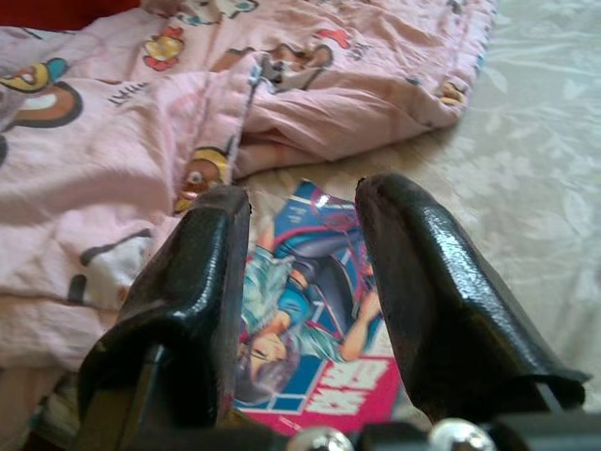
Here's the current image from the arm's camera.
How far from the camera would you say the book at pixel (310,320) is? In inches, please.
~10.3 in.
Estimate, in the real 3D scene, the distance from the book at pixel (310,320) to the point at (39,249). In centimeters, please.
~19.8 cm.
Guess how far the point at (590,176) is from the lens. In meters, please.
~0.351 m.
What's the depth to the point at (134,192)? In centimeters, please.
~32.4 cm.
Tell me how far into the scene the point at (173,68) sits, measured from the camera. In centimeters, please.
~54.4 cm.
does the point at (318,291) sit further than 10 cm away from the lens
Yes.
